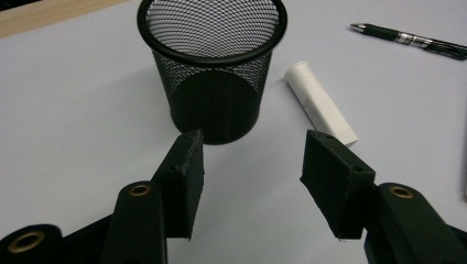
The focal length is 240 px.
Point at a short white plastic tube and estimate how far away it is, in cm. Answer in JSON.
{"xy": [319, 101], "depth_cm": 21.3}
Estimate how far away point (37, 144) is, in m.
0.206
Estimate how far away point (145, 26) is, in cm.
13.8
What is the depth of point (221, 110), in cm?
17.4
